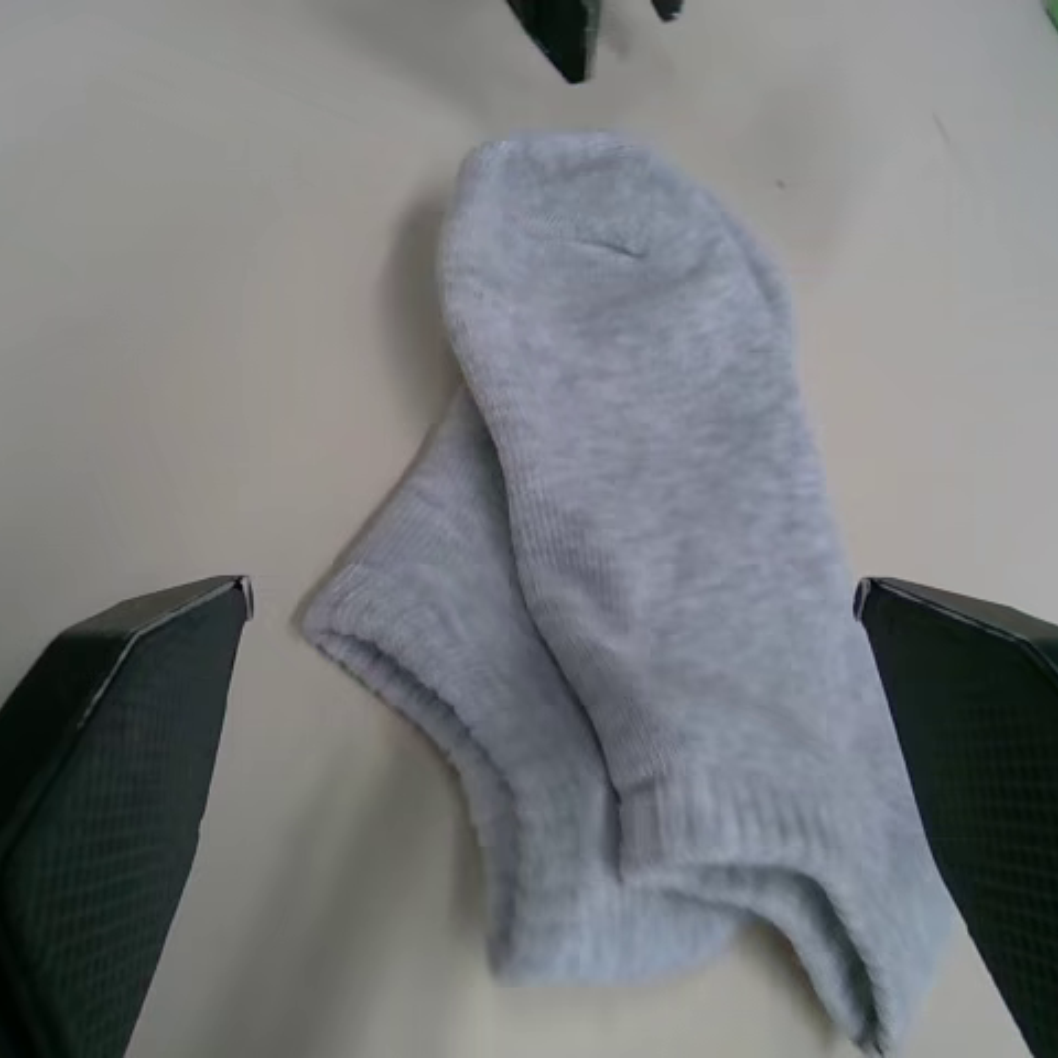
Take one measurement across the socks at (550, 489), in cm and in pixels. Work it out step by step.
Physical size ≈ 16.6 cm
Edges: (462, 168), (682, 967)
Size in the image = sqrt((682 - 462)^2 + (967 - 168)^2) = 829 px
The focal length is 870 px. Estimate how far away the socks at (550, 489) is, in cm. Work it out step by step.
Depth = focal length * physical size / size in the image = 870 * 16.6 / 829 = 17.4 cm
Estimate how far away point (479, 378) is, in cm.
16.7
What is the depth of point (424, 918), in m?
0.132
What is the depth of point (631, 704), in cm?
14.1
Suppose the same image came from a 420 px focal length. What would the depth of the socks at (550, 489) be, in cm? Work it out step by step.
Depth = focal length * physical size / size in the image = 420 * 16.6 / 829 = 8.4 cm
